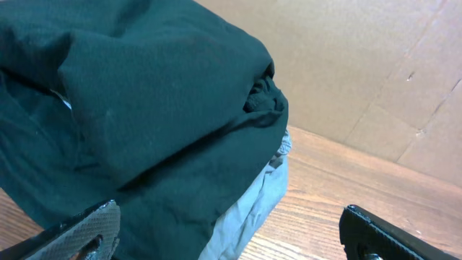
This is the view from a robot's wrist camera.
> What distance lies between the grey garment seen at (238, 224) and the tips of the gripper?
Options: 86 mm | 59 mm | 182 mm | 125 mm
125 mm
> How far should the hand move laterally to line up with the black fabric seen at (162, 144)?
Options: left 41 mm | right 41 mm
left 41 mm
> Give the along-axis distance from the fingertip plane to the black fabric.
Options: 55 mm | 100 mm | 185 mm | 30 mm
55 mm
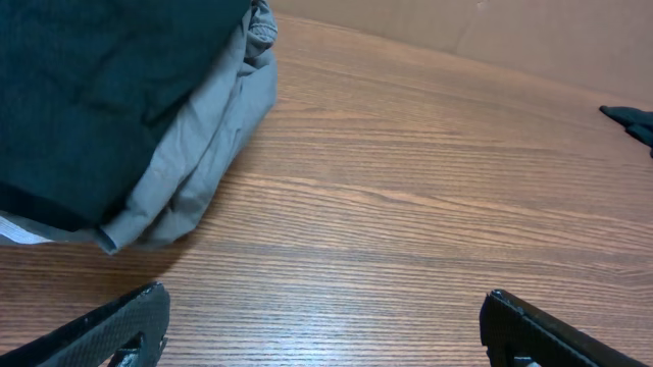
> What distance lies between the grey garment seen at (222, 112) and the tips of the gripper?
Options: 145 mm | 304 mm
145 mm
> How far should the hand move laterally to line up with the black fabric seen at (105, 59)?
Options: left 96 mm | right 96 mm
left 96 mm
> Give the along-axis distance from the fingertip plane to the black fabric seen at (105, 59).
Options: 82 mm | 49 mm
82 mm
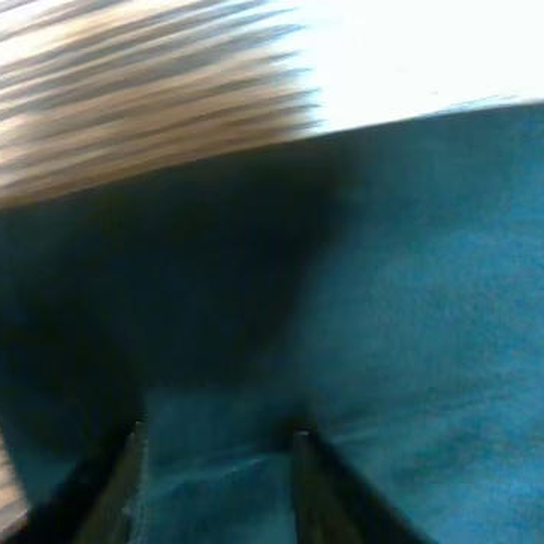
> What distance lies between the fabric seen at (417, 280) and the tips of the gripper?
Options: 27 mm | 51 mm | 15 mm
51 mm
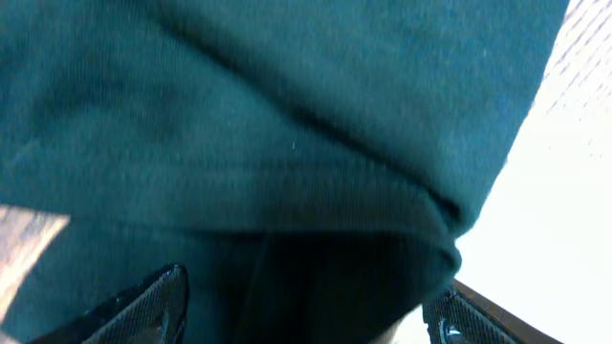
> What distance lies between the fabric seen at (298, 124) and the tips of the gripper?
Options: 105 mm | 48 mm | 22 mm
48 mm
